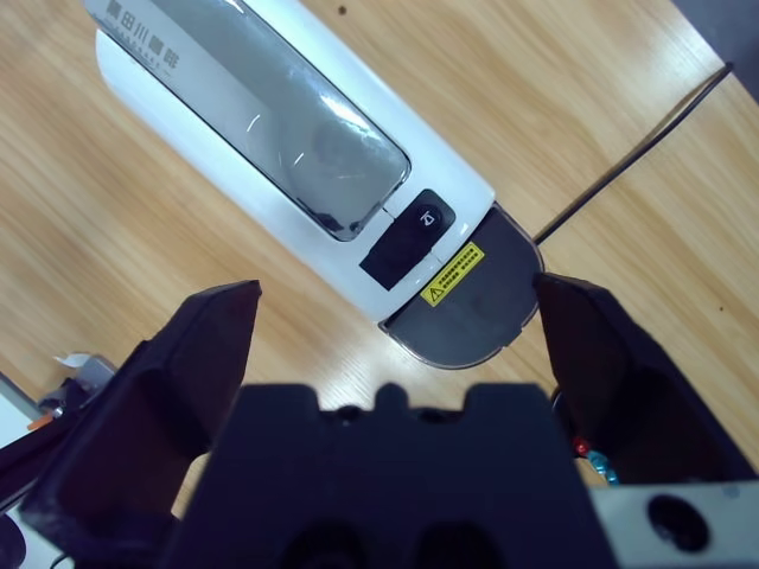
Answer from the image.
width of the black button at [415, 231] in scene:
2.1 centimetres
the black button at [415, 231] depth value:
16.0 centimetres
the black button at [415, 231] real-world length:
4.7 centimetres
